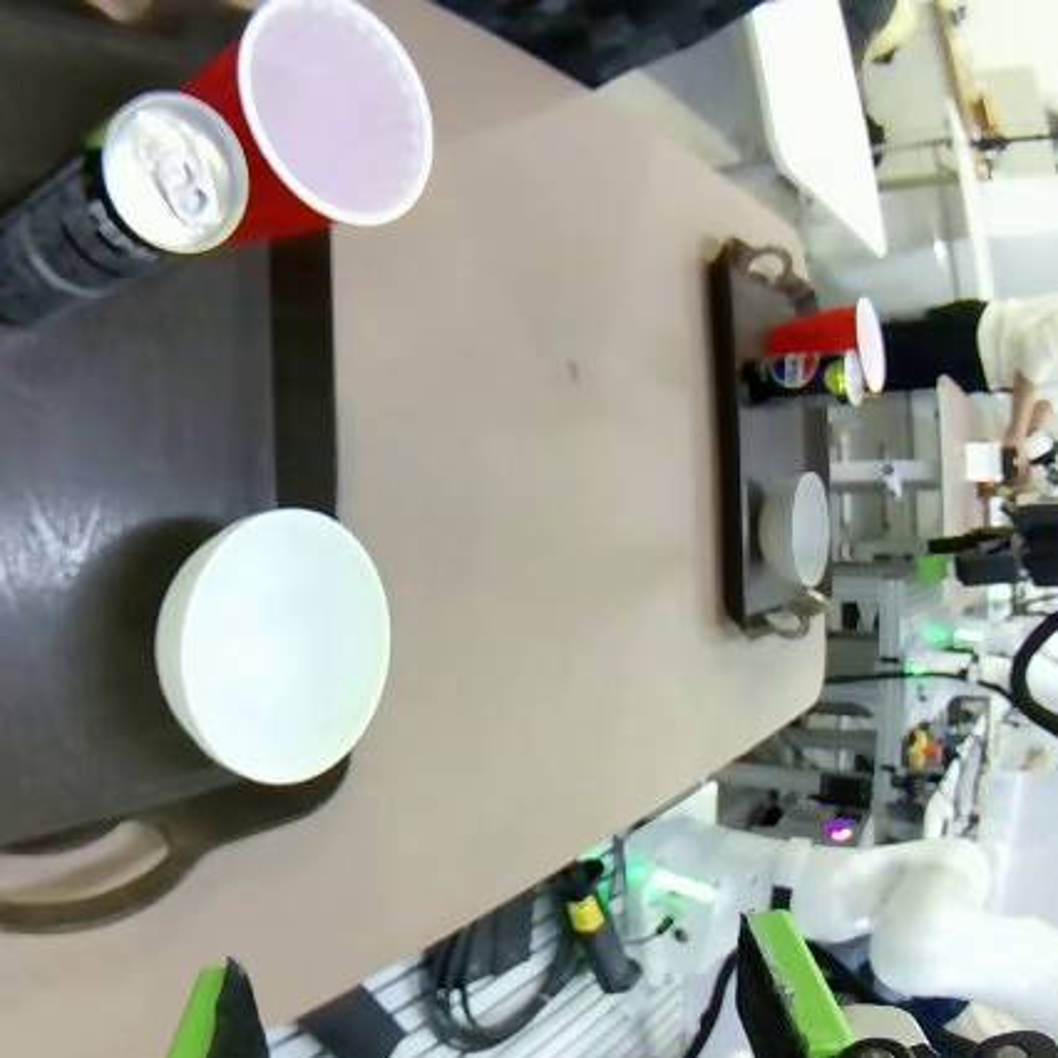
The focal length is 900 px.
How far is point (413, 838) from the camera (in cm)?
50.9
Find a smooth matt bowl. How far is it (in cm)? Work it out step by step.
Position in the image: (271, 644)
Edges: (273, 512), (273, 783)
Span in the image = 783 − 512 = 271 px
Real span ≈ 10.9 cm
Depth = focal length × real span / span in the image = 900 × 10.9 / 271 = 36.2 cm
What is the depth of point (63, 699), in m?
0.338
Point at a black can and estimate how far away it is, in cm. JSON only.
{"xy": [150, 192], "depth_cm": 23.7}
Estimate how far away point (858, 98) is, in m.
1.329
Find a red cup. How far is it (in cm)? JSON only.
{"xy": [850, 329], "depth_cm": 79.8}
